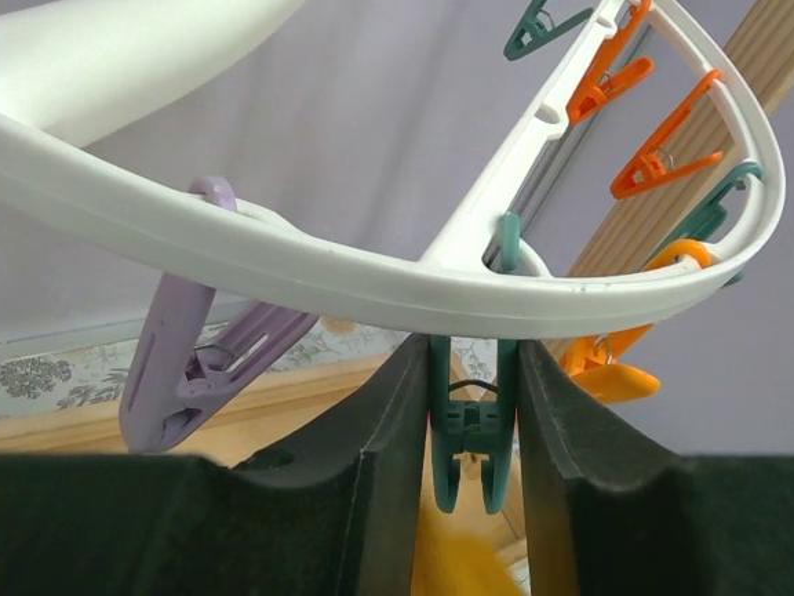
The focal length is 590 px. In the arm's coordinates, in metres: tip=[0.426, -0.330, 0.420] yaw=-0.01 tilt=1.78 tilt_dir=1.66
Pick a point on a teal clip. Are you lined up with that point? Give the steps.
Teal clip: pixel (470, 424)
Going straight down, the gripper lands at: (475, 345)
Offset right in the image ≈ 0.002 m
Offset up in the image ≈ -0.020 m
Image right, in the arm's axes = (cos(yaw), sin(yaw)) = (cos(-0.01), sin(-0.01)) = (1.000, -0.010)
Image up, in the arm's axes = (-sin(yaw), cos(yaw)) = (0.010, 1.000)
Move = offset right × image right + offset up × image up = 0.002 × (1.000, -0.010) + (-0.020) × (0.010, 1.000) = (0.002, -0.020) m
New position = tip + move = (0.426, -0.330) + (0.002, -0.020) = (0.428, -0.350) m
Length of the move = √(0.002² + (-0.020)²) = 0.02010 m
Lined up (within 0.02 m)? 0.02010 ≥ 0.02, so no
